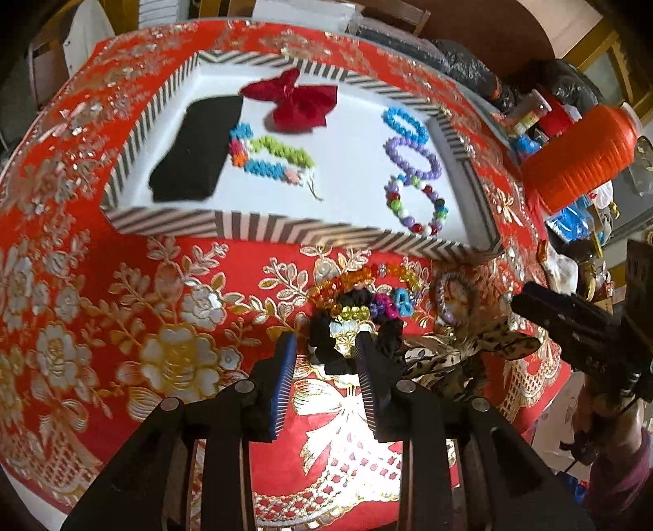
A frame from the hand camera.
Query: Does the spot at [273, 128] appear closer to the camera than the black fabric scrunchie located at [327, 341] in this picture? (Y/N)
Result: N
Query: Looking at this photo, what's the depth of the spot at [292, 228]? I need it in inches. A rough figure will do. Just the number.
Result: 6
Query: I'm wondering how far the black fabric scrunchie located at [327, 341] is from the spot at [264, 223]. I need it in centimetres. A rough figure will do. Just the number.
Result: 8
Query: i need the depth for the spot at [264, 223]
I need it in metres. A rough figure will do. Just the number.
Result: 0.14
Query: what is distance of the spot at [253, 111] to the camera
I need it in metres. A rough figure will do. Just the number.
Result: 0.20
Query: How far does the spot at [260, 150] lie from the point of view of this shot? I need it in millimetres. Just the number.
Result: 186
